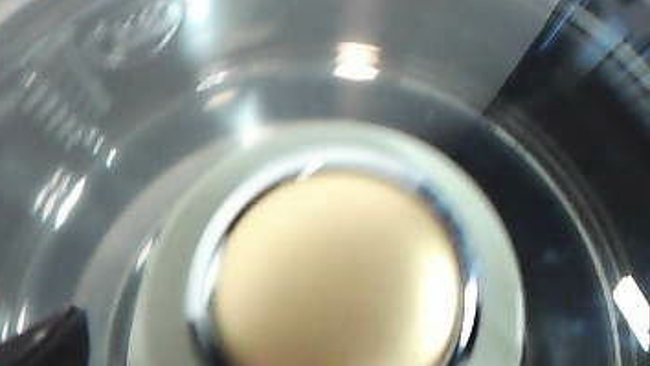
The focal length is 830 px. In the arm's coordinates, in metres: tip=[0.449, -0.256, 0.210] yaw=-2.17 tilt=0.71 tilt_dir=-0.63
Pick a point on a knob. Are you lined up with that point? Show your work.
Knob: at (340, 346)
Going straight down, the gripper lands at: (369, 329)
Gap right in the picture: about -0.004 m
Gap up in the picture: about -0.003 m
Picture right, in the arm's axes = (cos(yaw), sin(yaw)) = (cos(-2.17), sin(-2.17)) = (-0.564, -0.826)
Picture up, in the arm's axes = (-sin(yaw), cos(yaw)) = (0.826, -0.564)
Move = gap right * picture right + gap up * picture up = -0.004 * (-0.564, -0.826) + (-0.003) * (0.826, -0.564) = (0.000, 0.005) m
Goal = tip + move = (0.449, -0.256) + (0.000, 0.005) = (0.449, -0.251) m
Length of the move = sqrt(0.000^2 + 0.005^2) = 0.005 m
Lined up (within 0.02 m)? 0.005 < 0.02, so yes
